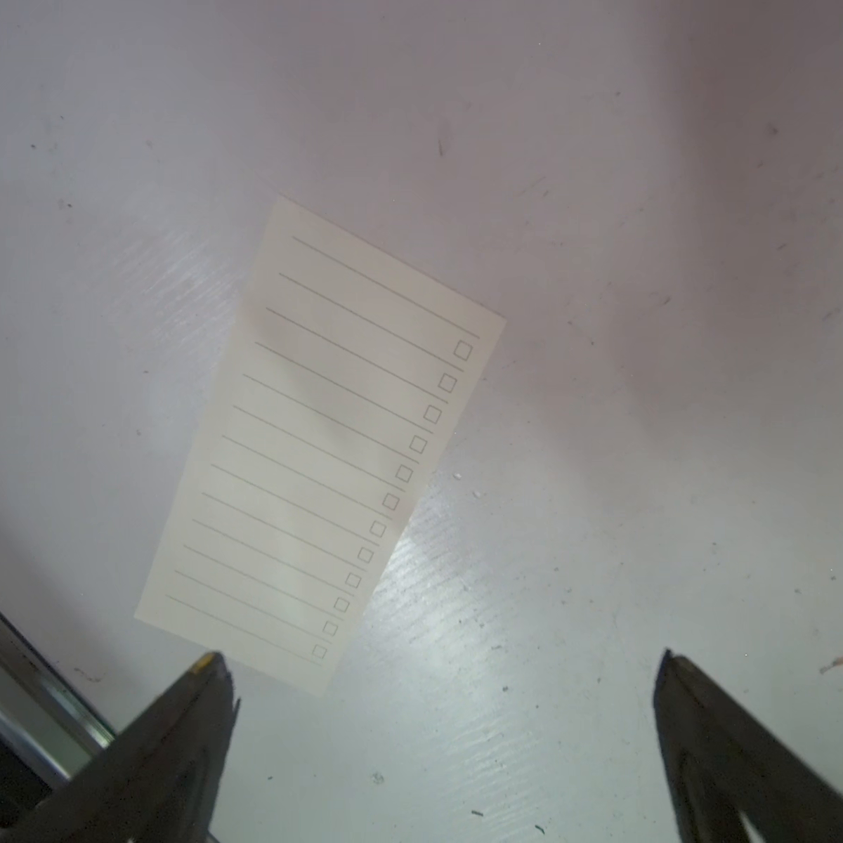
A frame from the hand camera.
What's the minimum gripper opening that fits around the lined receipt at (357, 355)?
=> About 6.9 centimetres.
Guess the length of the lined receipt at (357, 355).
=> About 13.9 centimetres.
